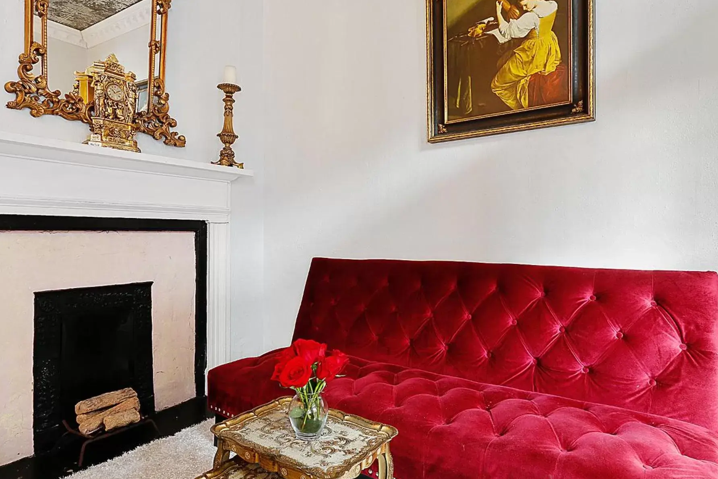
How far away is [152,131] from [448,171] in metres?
1.72

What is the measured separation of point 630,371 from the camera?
183cm

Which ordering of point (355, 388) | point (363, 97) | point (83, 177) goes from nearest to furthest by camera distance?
point (355, 388) → point (83, 177) → point (363, 97)

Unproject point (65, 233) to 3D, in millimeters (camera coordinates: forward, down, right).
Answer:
(2253, -31, -1500)

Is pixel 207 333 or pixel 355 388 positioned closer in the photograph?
pixel 355 388

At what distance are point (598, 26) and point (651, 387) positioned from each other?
1575 mm

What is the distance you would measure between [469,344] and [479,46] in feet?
5.02

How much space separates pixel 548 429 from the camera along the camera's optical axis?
4.95 ft

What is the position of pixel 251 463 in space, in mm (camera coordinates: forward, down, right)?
(1381, 682, -327)

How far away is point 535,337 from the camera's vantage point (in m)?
2.03

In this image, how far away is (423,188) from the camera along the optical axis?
266cm

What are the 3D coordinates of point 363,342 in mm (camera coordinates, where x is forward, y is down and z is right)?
(2423, 540, 18)

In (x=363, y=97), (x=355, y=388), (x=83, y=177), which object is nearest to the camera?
(x=355, y=388)

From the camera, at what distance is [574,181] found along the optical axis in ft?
7.35

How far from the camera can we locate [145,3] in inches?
101

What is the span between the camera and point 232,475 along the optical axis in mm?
1307

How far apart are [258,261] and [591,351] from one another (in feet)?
7.27

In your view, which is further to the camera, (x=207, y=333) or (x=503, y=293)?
(x=207, y=333)

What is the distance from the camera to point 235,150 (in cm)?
314

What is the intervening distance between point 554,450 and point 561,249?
3.70ft

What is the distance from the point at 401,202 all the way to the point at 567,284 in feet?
3.40

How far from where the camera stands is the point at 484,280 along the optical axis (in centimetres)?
223

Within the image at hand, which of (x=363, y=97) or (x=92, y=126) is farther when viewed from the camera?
(x=363, y=97)
